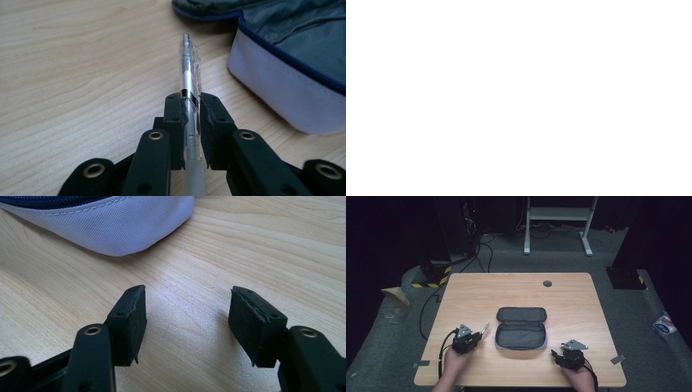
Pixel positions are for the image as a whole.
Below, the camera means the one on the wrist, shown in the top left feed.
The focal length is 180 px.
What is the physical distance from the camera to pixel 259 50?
0.429 feet

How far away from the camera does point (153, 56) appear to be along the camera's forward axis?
0.559ft

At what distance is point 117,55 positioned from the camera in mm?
169

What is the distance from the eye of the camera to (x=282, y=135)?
133 mm

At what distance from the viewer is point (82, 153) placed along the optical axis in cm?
11.9

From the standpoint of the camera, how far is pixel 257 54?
0.434 ft

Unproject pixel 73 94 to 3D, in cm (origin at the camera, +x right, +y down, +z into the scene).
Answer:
(-8.1, -0.3, 14.3)

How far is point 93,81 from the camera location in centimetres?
15.1

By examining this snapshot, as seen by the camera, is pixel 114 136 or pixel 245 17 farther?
pixel 245 17

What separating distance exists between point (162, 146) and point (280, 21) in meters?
0.197

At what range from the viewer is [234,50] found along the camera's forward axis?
15.8 cm

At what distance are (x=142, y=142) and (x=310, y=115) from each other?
0.372 feet

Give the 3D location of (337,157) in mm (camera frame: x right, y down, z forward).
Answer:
(117, 43, 126)

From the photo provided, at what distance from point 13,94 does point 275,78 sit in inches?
7.90

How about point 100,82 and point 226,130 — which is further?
point 100,82

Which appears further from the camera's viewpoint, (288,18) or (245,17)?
(288,18)

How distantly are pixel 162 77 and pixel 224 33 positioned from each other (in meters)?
0.093
